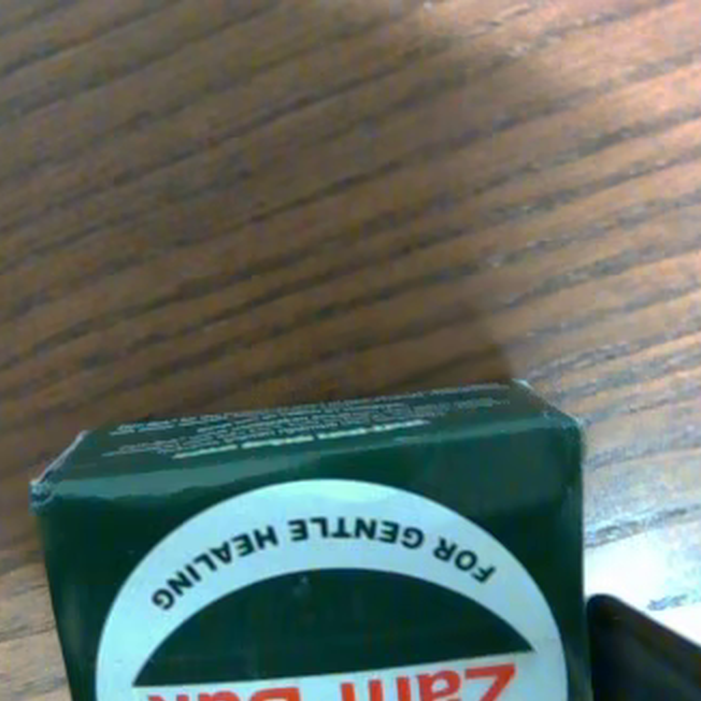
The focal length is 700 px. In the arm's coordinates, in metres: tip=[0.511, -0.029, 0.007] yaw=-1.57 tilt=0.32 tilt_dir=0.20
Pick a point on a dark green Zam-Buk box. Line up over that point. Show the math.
Dark green Zam-Buk box: pixel (317, 555)
Where the gripper would land: (252, 635)
Offset right in the image ≈ 0.008 m
Offset up in the image ≈ 0.018 m
Image right, in the arm's axes = (cos(yaw), sin(yaw)) = (cos(-1.57), sin(-1.57)) = (0.001, -1.000)
Image up, in the arm's axes = (-sin(yaw), cos(yaw)) = (1.000, 0.001)
Move = offset right × image right + offset up × image up = 0.008 × (0.001, -1.000) + 0.018 × (1.000, 0.001) = (0.018, -0.008) m
Target = tip + move = (0.511, -0.029) + (0.018, -0.008) = (0.529, -0.037) m
Length of the move = √(0.018² + (-0.008)²) = 0.01970 m
Lined up to begin with (within 0.02 m)? 0.01970 < 0.02, so yes
